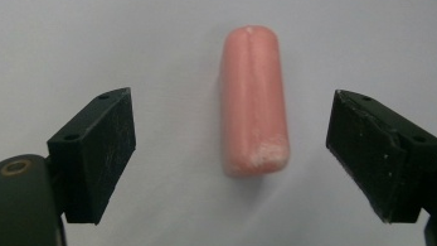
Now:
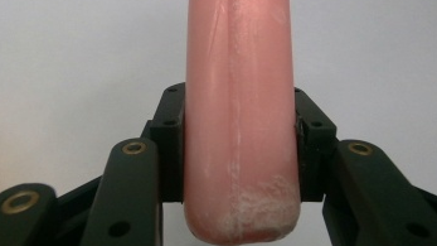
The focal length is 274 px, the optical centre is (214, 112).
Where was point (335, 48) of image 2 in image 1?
hidden
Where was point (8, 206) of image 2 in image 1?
on the gripper
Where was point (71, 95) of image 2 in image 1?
out of view
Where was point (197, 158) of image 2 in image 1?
moved
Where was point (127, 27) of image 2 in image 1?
[43, 32]
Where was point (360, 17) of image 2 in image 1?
out of view
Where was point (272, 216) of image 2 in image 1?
moved
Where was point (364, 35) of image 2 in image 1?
[307, 21]
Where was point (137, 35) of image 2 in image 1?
[55, 41]
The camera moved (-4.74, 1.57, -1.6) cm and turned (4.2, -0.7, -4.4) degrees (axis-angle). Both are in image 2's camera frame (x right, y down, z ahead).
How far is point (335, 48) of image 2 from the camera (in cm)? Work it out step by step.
Match in image 1: hidden, so can't triangulate
Depth by eye: about 22.2 cm
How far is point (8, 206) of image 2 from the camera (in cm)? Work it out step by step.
Match in image 1: it moves with the camera, so can't triangulate
Depth by eye: about 5.7 cm
